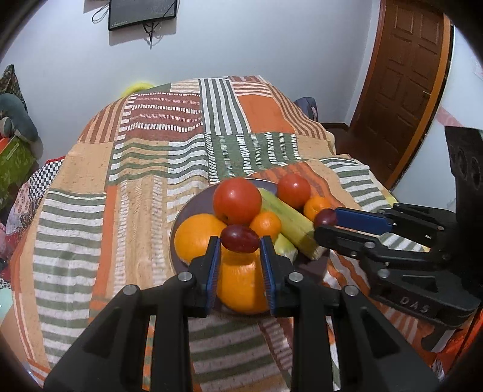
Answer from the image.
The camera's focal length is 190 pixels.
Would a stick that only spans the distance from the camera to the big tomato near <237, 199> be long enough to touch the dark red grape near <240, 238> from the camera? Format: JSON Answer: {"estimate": "yes"}
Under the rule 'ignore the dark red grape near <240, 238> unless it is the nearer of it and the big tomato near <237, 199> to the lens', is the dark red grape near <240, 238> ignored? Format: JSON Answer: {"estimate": "no"}
